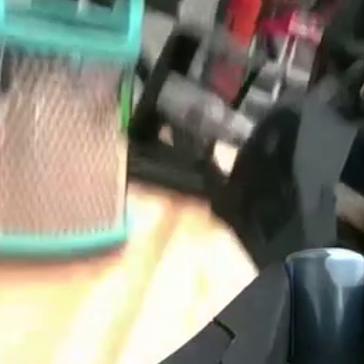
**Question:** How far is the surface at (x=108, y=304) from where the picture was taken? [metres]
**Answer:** 0.41 metres

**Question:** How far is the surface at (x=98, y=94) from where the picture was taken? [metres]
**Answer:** 0.42 metres

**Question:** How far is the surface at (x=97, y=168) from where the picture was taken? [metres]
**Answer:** 0.45 metres

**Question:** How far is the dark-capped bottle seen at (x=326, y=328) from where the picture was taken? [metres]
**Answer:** 0.08 metres

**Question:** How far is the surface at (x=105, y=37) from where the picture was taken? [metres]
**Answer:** 0.39 metres

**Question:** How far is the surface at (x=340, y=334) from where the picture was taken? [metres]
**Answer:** 0.08 metres

